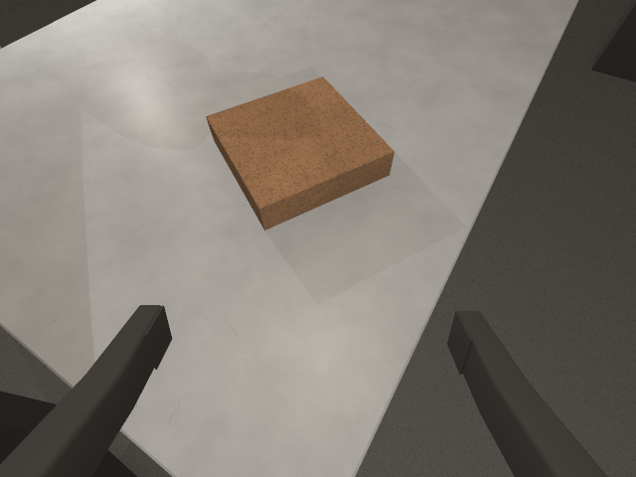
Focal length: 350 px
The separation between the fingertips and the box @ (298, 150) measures 10 in.
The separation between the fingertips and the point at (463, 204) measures 12 in.
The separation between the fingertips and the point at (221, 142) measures 12 in.
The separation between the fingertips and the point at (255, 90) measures 17 in.
